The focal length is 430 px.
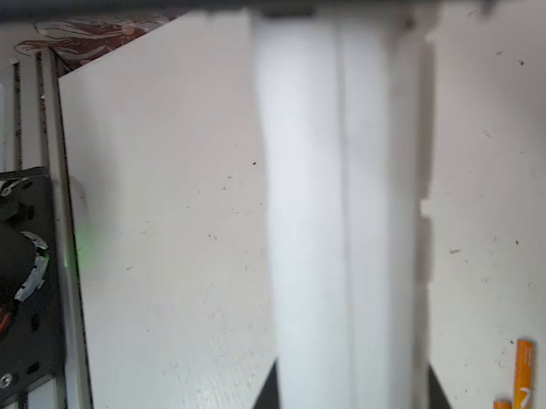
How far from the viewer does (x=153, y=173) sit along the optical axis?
1.510 feet

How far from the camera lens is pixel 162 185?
0.449m

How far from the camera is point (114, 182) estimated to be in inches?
18.56

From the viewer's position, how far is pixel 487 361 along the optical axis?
287 millimetres

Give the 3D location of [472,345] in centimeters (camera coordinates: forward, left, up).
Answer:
(29.4, -13.7, -8.9)

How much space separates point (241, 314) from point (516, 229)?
220mm

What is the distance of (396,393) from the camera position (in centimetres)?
5.9

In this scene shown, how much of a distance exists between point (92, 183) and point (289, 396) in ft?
1.500

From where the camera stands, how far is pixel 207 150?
44.9cm

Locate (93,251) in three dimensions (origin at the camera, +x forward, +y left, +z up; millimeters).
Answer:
(443, 158, -35)

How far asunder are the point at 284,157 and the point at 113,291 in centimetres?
39.4

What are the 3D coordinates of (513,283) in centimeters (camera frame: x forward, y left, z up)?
(29.8, -17.3, -5.3)

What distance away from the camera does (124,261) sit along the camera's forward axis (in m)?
0.425

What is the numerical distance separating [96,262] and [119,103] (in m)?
0.182

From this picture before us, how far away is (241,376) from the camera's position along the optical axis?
1.129ft

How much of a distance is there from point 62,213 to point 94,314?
0.382 ft

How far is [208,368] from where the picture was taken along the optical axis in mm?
356

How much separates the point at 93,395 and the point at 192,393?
0.081 metres
